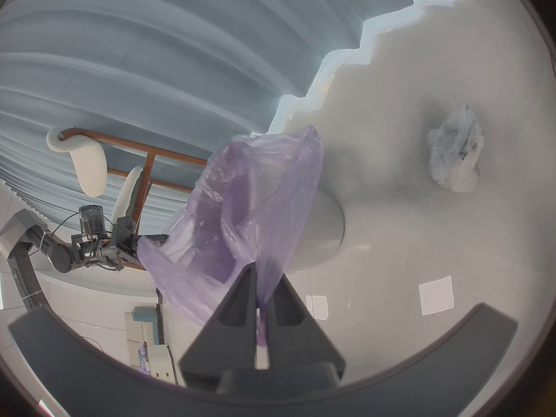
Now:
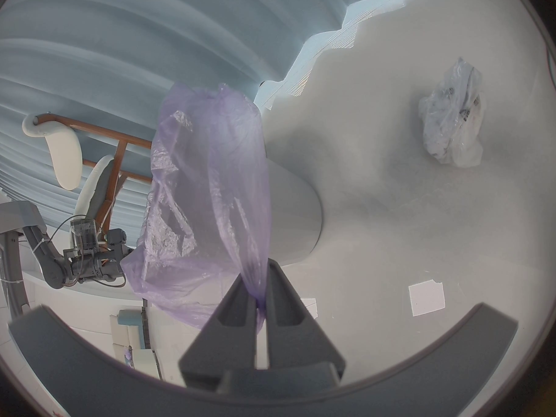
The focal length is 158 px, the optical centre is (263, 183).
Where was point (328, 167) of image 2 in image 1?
[348, 182]
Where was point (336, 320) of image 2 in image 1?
[354, 311]
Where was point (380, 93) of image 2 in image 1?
[395, 116]
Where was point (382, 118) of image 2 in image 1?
[396, 140]
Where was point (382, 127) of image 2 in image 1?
[395, 149]
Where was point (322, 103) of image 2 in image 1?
[342, 121]
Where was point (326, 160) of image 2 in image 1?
[346, 175]
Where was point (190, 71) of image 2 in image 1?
[216, 87]
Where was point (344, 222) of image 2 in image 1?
[362, 230]
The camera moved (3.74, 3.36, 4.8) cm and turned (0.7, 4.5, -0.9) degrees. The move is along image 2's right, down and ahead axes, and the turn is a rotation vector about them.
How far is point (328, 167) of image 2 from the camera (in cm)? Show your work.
Same point in image 1: (348, 182)
Lens distortion: too large to triangulate
Depth ≈ 27.8 cm
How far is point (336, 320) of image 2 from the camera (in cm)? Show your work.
Same point in image 1: (354, 311)
Lens distortion: too large to triangulate
Depth ≈ 18.3 cm
